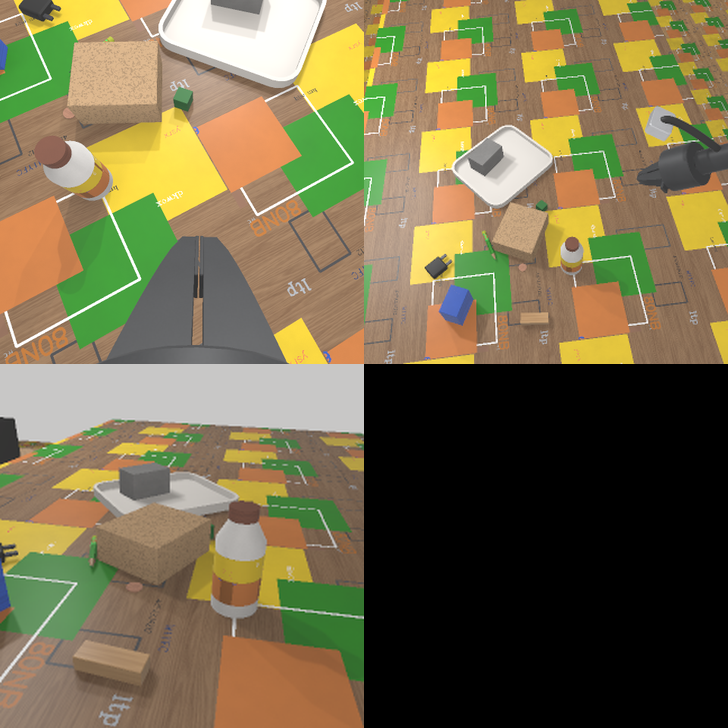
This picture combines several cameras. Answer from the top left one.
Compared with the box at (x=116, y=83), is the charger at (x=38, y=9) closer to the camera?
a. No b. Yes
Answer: a
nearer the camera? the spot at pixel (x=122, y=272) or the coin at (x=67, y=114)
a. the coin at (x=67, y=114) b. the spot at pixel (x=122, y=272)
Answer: b
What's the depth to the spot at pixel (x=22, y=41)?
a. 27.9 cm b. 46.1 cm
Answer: b
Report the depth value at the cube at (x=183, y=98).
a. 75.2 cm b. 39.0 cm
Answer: b
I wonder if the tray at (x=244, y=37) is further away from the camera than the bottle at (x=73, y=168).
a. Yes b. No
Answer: a
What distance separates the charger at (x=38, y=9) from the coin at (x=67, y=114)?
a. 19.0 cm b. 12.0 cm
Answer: a
